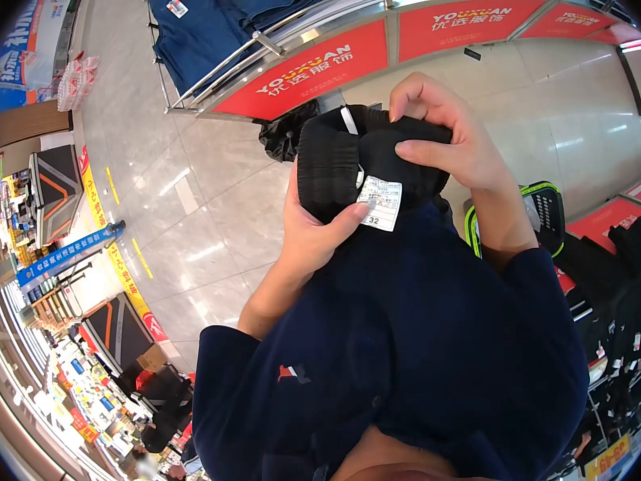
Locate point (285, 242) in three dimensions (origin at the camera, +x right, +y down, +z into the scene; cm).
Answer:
(-3.6, 0.2, 25.2)

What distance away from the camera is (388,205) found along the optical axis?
200mm

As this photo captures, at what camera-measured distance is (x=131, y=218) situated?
7.582 ft

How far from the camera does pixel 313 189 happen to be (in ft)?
0.662

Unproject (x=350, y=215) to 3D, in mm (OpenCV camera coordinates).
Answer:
(25, -20, 202)

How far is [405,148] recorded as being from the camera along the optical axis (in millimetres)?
176

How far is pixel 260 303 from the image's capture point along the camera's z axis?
1.088ft

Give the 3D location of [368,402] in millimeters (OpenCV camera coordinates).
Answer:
(39, 136, 172)

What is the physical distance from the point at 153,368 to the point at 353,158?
177.47 inches

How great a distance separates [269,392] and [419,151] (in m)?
0.254

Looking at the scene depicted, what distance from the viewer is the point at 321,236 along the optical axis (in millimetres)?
216

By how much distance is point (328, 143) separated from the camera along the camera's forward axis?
0.183m

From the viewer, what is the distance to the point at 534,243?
0.240 meters

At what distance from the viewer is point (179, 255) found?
84.91 inches
